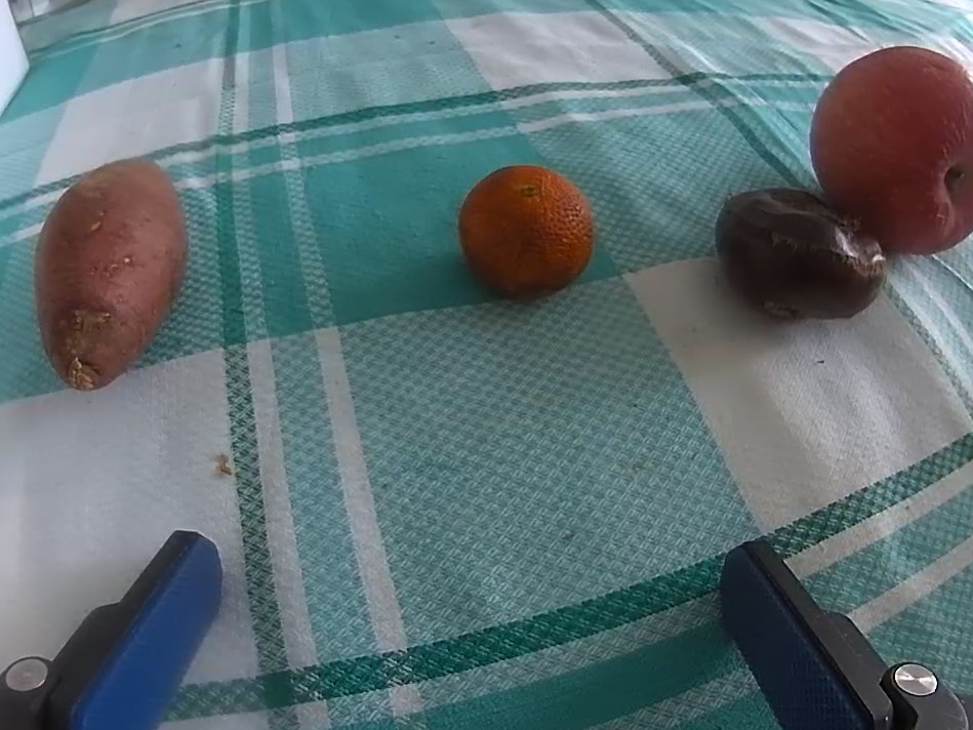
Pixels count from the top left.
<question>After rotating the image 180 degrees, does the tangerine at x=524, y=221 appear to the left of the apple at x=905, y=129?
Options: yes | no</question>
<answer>no</answer>
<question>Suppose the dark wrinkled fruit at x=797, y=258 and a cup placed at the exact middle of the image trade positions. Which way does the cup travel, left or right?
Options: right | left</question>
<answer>right</answer>
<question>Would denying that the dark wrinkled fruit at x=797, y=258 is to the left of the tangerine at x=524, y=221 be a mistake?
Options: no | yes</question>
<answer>no</answer>
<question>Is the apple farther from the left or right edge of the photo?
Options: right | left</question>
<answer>left</answer>
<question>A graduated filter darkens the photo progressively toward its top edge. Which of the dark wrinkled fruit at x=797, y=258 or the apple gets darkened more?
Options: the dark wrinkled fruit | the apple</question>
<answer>the apple</answer>
